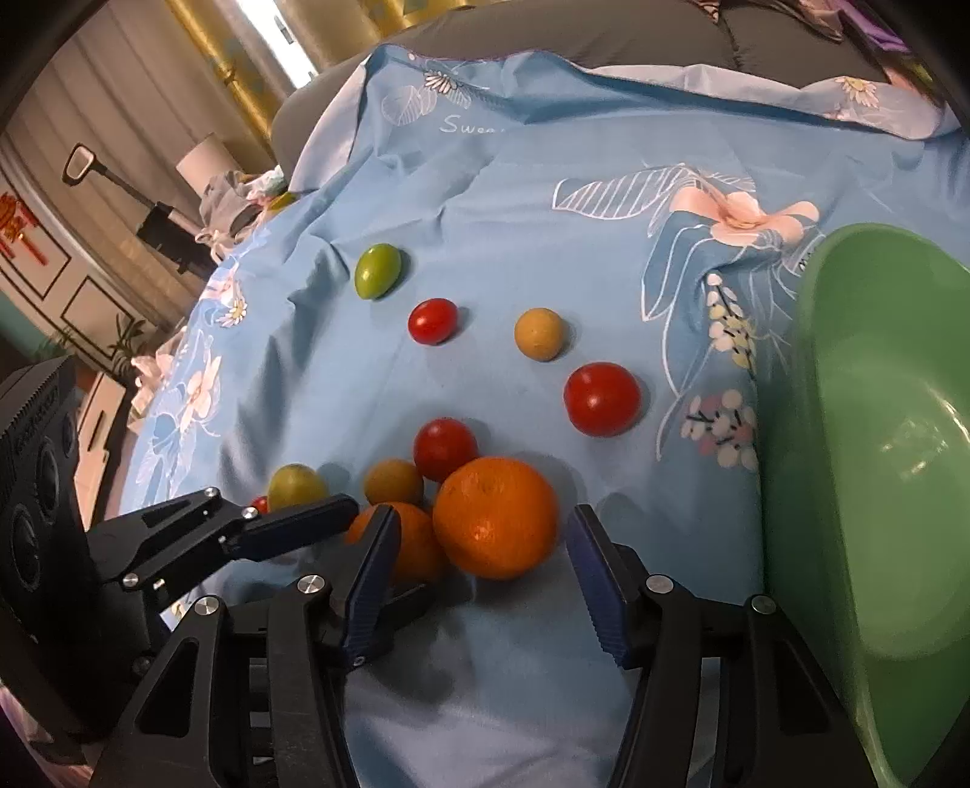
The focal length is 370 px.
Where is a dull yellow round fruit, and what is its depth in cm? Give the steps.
Location: (540, 329)
Edges: (540, 308), (540, 360)
Apparent size = 360 - 308 = 52 px
True size: about 2.6 cm
Depth = focal length * true size / apparent size = 370 * 2.6 / 52 = 18.5 cm
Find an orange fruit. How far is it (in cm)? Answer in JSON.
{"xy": [496, 513], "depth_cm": 11.7}
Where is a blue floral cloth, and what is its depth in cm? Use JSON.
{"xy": [644, 209], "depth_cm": 19.2}
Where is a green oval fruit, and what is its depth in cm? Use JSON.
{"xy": [379, 267], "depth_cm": 24.5}
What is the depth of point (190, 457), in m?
0.258
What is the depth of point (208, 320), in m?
0.351
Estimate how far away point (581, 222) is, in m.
0.210
